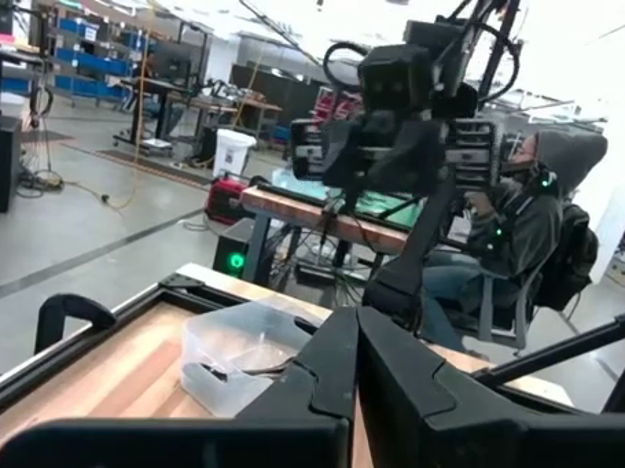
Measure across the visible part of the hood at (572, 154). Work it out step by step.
Real size ≈ 22.1 cm
Opposite edges: (572, 133), (572, 191)
Size in the image = 191 − 133 = 58 px
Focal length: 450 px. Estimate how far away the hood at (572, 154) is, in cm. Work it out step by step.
Distance from the camera = focal length × real size ÷ size in the image = 450 × 22.1 ÷ 58 = 171.5 cm
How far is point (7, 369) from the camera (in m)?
1.706
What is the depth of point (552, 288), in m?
1.965
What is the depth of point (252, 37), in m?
5.180
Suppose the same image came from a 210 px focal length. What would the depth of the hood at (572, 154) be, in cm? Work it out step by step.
Distance from the camera = focal length × real size ÷ size in the image = 210 × 22.1 ÷ 58 = 80.0 cm
